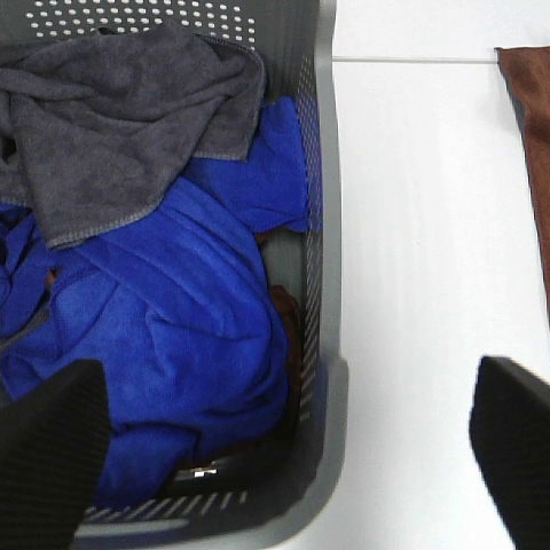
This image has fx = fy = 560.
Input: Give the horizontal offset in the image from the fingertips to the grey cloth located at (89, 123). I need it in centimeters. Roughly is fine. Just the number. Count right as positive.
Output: -15
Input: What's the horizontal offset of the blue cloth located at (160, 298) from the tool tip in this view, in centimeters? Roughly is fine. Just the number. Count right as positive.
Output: -8
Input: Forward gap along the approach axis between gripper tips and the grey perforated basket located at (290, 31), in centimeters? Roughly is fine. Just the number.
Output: 33
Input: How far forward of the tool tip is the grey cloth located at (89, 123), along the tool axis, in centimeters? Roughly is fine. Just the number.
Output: 34
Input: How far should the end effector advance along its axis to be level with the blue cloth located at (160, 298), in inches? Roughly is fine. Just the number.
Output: 9
